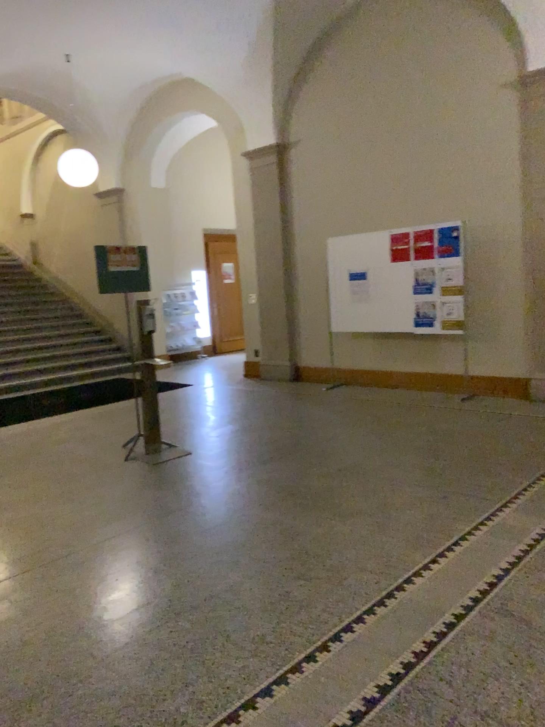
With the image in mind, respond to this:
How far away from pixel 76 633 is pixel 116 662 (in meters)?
0.31

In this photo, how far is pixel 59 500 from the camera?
4.18 m

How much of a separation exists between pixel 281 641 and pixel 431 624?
23.7 inches

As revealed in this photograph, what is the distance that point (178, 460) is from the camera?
16.1ft

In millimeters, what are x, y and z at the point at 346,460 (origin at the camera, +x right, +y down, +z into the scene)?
(577, 803, 4656)

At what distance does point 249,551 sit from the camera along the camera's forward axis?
10.5ft

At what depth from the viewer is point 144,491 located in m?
4.24

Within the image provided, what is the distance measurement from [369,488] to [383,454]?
758 mm

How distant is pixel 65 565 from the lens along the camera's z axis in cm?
316

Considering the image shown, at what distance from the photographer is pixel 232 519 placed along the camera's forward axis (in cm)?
363

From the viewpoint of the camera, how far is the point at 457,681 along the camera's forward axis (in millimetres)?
2074

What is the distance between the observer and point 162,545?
131 inches

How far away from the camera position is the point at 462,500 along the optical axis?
3.66 m

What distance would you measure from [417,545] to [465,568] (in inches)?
13.8

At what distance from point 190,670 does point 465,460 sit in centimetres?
279

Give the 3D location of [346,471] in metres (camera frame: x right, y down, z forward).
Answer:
(0.54, 0.84, 4.39)

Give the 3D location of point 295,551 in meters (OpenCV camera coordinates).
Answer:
(0.12, 1.02, 3.15)
